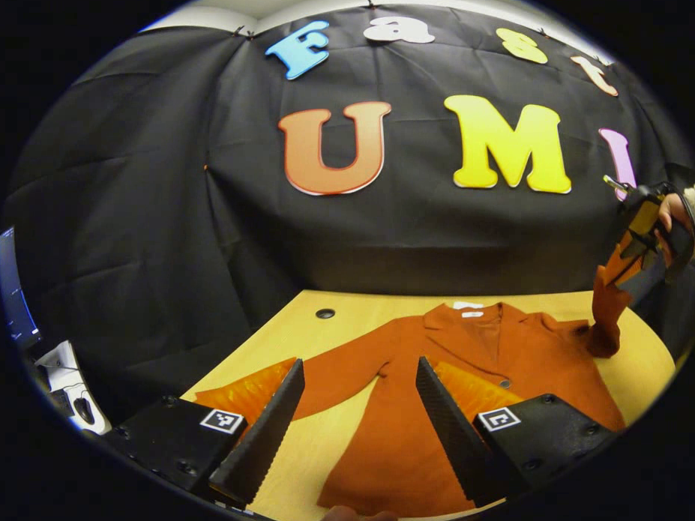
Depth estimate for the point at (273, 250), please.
71.5 cm
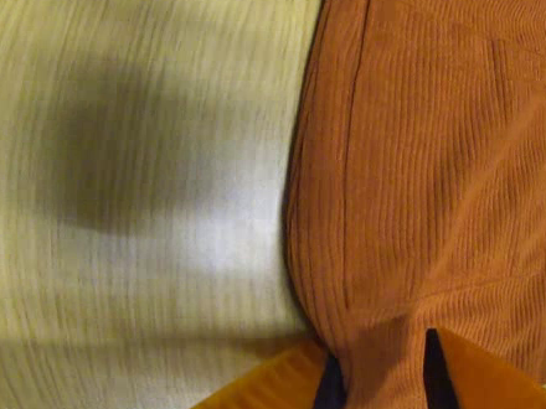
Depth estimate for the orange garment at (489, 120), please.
14.1 cm
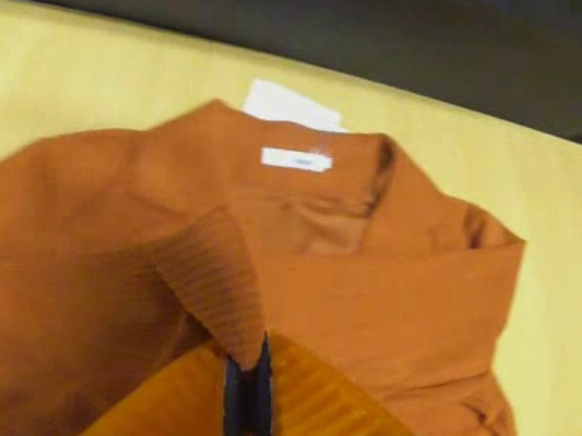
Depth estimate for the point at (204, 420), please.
10.0 cm
